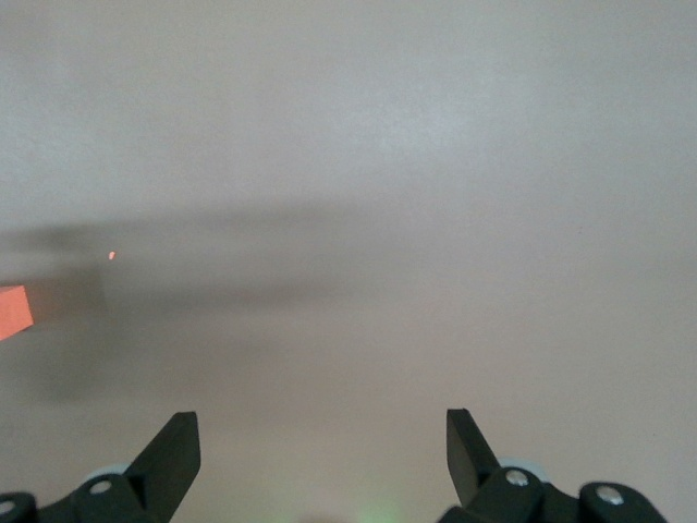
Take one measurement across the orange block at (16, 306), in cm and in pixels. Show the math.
Physical size ≈ 6.4 cm
Endpoints: (16, 287), (16, 332)
Size in the image = 332 − 287 = 45 px
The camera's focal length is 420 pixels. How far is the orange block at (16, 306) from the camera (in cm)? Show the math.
Depth = focal length × physical size ÷ size in the image = 420 × 6.4 ÷ 45 = 59.7 cm
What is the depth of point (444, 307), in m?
0.609
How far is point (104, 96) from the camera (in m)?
0.539
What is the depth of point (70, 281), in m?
0.598
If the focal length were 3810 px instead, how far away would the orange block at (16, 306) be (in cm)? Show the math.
Depth = focal length × physical size ÷ size in the image = 3810 × 6.4 ÷ 45 = 541.9 cm
